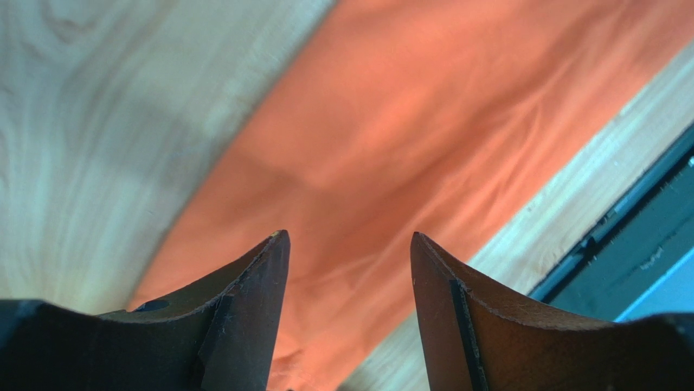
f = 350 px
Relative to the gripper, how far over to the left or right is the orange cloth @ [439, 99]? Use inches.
right: 2.0 inches

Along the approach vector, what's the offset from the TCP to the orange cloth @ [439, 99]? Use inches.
3.7 inches

